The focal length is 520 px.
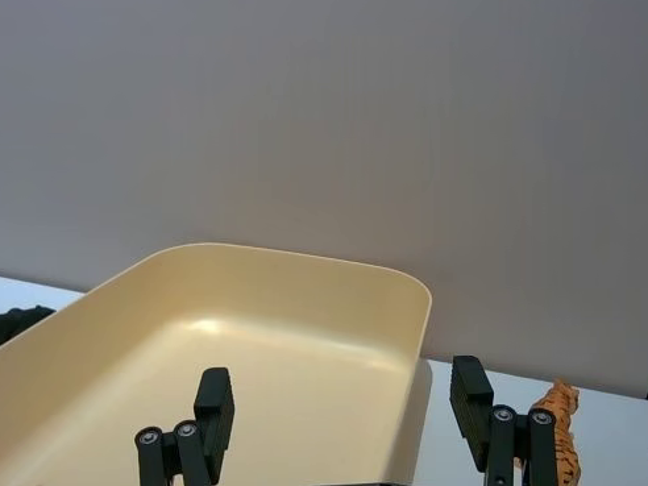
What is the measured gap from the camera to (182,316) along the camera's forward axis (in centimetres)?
47.7

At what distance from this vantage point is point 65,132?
0.489 m

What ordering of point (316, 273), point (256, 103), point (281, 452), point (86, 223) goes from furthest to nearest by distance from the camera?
1. point (86, 223)
2. point (316, 273)
3. point (256, 103)
4. point (281, 452)

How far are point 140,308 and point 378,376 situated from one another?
206mm

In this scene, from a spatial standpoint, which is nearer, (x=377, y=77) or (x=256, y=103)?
(x=377, y=77)

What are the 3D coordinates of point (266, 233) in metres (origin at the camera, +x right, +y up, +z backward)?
(-0.051, 0.008, -0.465)

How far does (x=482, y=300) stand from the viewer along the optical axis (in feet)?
1.374

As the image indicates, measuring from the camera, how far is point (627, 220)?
13.99 inches

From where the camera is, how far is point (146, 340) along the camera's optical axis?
0.438m

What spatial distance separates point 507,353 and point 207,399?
1.098 feet

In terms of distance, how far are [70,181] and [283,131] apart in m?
0.238

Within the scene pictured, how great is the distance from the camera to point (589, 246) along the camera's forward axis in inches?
14.64

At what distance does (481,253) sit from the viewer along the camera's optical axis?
403 millimetres

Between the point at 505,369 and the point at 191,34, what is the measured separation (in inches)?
14.68

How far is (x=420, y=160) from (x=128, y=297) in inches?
10.01

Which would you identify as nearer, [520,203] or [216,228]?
[520,203]

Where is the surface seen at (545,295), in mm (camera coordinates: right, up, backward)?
(172, -41, -399)

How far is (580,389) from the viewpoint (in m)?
0.409

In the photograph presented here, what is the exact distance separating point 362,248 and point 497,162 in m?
0.129

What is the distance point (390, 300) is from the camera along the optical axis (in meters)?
0.433

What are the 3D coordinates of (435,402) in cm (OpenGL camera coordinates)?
(8.5, -12.3, -39.2)

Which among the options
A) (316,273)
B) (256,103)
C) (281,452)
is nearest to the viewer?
(281,452)

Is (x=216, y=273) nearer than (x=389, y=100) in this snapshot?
No
